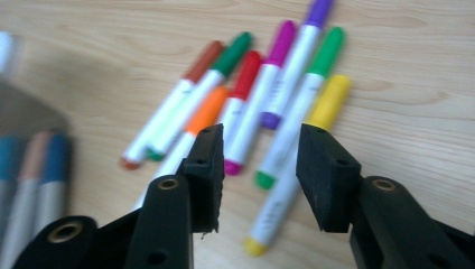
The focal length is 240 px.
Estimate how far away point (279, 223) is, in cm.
15.5
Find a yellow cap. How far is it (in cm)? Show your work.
Position in the image: (322, 114)
Endpoints: (319, 96), (340, 107)
Span in the image = sqrt((340 - 319)^2 + (107 - 96)^2) = 24 px
Real span: about 1.6 cm
Depth = focal length * real span / span in the image = 240 * 1.6 / 24 = 16.0 cm
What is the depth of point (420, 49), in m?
0.176
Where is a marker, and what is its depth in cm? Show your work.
Position in the image: (133, 156)
Endpoints: (125, 167), (219, 41)
Span in the image = sqrt((219 - 125)^2 + (167 - 41)^2) = 157 px
Real span: about 13.3 cm
Depth = focal length * real span / span in the image = 240 * 13.3 / 157 = 20.3 cm
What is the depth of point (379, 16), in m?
0.195
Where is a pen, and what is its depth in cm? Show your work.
Position in the image: (322, 64)
Endpoints: (260, 185), (340, 28)
Span in the image = sqrt((340 - 260)^2 + (185 - 28)^2) = 176 px
Real span: about 13.2 cm
Depth = focal length * real span / span in the image = 240 * 13.2 / 176 = 18.0 cm
